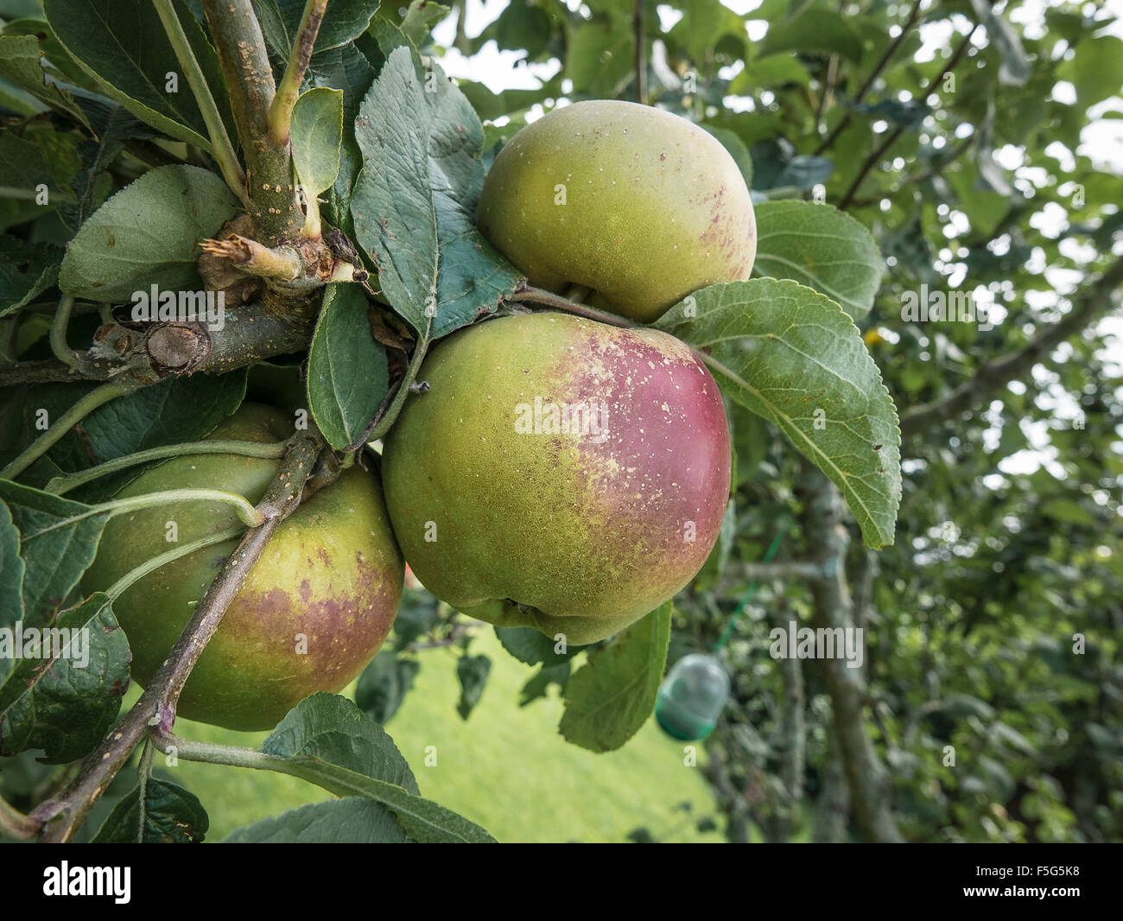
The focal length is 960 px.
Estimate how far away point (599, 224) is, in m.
0.235
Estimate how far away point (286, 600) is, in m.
0.219
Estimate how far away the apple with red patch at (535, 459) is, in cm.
21.5
